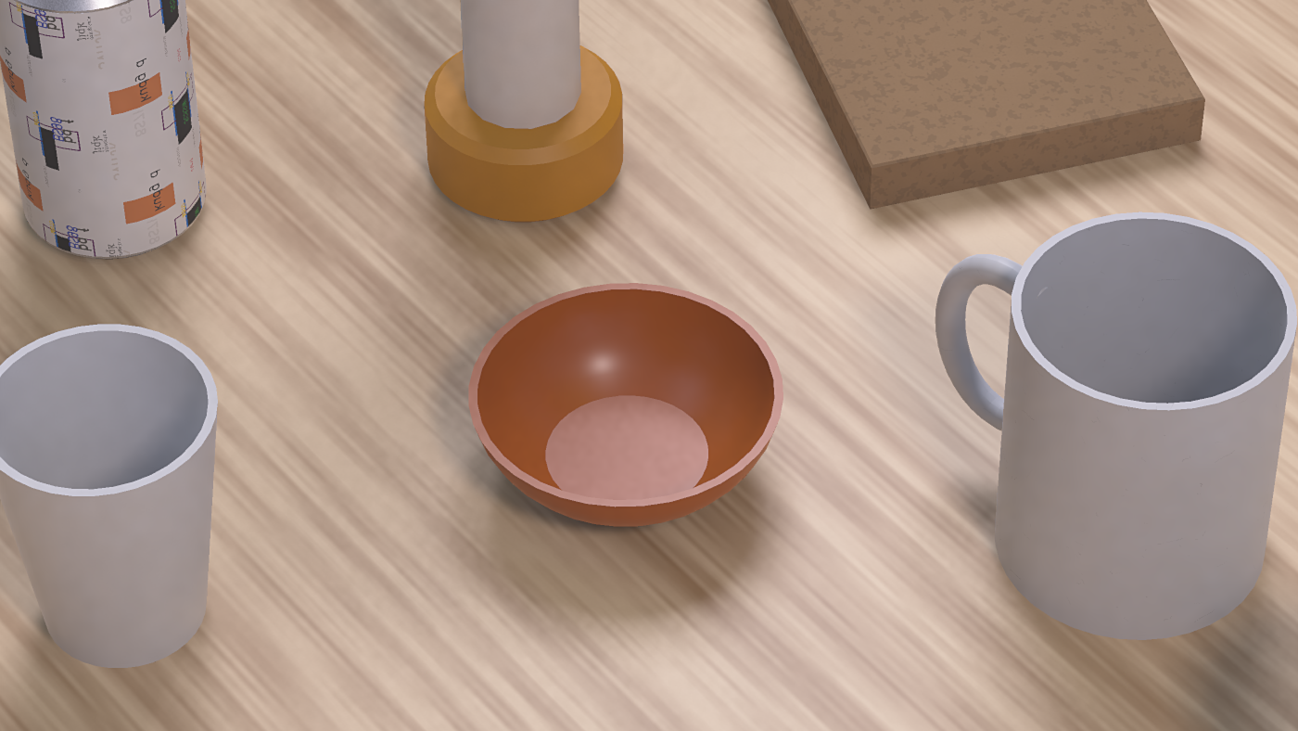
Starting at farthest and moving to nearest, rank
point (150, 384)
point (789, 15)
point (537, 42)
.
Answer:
point (789, 15) → point (537, 42) → point (150, 384)

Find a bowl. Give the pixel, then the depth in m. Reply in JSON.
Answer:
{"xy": [626, 402], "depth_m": 1.421}

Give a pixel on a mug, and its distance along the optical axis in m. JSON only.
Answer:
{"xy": [1123, 471], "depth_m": 1.294}

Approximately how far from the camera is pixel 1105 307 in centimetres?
136.1

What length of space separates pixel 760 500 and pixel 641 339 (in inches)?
2.92

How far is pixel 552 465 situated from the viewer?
1400 millimetres

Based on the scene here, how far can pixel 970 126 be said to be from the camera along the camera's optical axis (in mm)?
1494

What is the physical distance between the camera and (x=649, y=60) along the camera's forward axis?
1.55m

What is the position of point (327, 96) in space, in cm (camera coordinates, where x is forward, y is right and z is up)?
(154.2, -11.9, 10.0)

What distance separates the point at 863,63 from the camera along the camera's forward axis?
151.9 centimetres

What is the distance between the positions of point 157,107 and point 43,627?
194 millimetres

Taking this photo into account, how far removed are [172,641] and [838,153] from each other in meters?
0.33

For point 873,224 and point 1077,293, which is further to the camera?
point 873,224

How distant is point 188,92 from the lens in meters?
1.45

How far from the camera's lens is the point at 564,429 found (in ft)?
4.63

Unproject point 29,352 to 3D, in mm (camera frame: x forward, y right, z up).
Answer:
(1315, -196, 4)

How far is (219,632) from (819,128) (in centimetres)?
31.8

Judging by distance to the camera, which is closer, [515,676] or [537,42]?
[515,676]

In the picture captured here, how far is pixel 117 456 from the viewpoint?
1.35 metres
